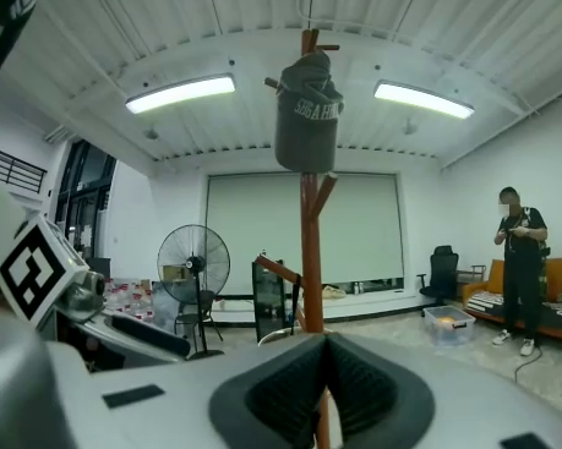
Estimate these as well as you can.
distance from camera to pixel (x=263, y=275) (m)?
~2.27 m

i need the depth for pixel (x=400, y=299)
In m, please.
~2.52 m

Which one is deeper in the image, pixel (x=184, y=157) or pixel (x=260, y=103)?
Pixel (x=184, y=157)

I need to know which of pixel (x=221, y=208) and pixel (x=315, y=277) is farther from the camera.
Pixel (x=221, y=208)

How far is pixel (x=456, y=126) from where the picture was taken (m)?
~1.87 m

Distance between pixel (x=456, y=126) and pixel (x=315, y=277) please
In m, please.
~3.41 m

